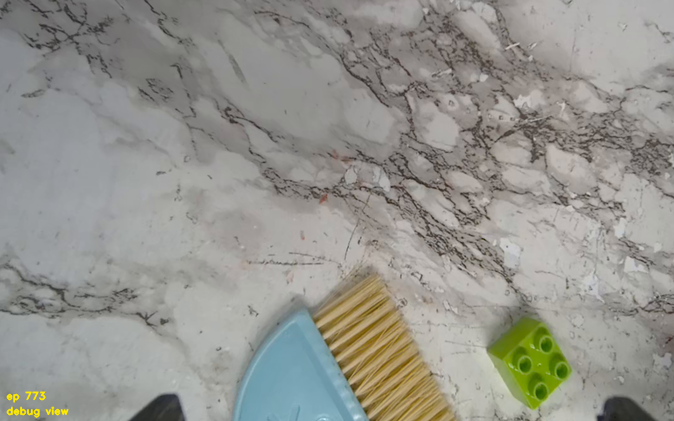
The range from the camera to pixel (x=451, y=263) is 24.6 cm.
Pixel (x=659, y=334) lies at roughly 26.1 cm from the camera.
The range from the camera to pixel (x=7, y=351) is 21.9 cm.
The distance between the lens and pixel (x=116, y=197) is 22.7 cm.
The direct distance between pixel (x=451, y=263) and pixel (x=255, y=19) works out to 17.1 cm.
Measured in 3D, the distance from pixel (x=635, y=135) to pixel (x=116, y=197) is 31.5 cm.
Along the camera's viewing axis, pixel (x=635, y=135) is 26.5 cm out.
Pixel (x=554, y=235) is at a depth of 25.4 cm.
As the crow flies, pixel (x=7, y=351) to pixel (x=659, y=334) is 36.0 cm.
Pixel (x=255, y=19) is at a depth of 23.8 cm.
